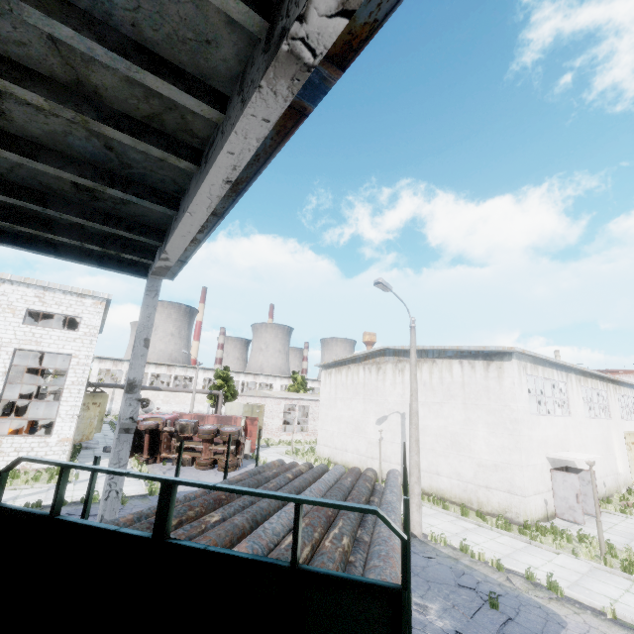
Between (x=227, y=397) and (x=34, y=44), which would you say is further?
(x=227, y=397)

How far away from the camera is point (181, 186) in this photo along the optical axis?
17.3 feet

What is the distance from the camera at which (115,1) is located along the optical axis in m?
2.94

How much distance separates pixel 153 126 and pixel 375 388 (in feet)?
70.7

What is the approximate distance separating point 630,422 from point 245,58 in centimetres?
3698

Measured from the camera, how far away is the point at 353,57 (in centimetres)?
286

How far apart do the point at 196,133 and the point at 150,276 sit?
14.3ft

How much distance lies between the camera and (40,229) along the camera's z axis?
20.1 ft

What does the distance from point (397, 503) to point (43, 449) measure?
2377 cm

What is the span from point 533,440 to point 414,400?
24.1 ft

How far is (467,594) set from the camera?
8.85 metres

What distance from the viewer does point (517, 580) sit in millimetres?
9648

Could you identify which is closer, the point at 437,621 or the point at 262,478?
the point at 262,478

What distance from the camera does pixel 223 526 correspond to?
127 inches

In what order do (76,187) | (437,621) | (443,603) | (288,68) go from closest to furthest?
(288,68) < (76,187) < (437,621) < (443,603)

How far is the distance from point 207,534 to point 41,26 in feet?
16.2

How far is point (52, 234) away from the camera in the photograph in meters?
6.21

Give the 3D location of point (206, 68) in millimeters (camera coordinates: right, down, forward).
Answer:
(-1216, -2732, 3490)

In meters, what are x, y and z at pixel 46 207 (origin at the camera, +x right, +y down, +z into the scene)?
(-4.64, -1.87, 5.43)

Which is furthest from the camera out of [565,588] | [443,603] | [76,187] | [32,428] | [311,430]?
[311,430]

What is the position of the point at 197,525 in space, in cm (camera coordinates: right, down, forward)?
(-126, 220, 335)

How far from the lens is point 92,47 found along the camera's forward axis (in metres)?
3.05

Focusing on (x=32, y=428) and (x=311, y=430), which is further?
(x=311, y=430)
